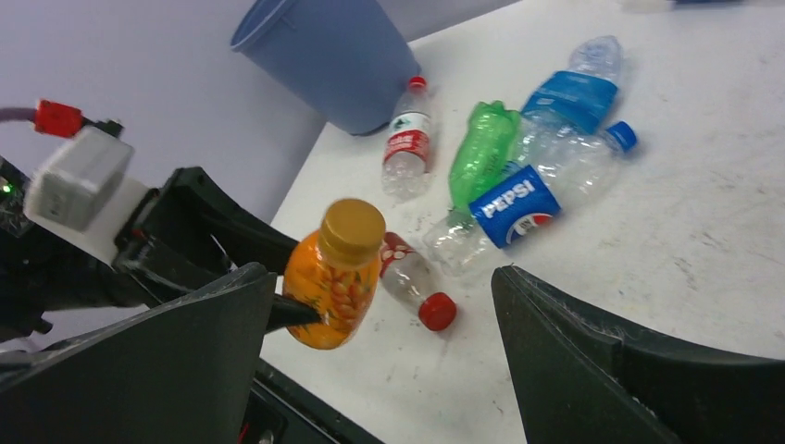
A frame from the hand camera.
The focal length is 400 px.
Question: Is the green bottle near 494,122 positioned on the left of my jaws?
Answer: No

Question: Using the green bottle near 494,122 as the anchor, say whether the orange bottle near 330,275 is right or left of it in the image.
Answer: Left

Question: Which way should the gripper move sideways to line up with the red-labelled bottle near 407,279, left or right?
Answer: Right

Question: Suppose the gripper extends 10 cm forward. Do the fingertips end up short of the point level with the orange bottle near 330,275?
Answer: No

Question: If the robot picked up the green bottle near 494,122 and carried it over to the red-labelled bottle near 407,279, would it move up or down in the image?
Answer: Down

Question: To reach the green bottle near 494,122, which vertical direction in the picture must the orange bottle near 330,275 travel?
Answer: Up

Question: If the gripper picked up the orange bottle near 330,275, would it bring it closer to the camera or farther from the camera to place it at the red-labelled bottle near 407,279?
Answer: Farther

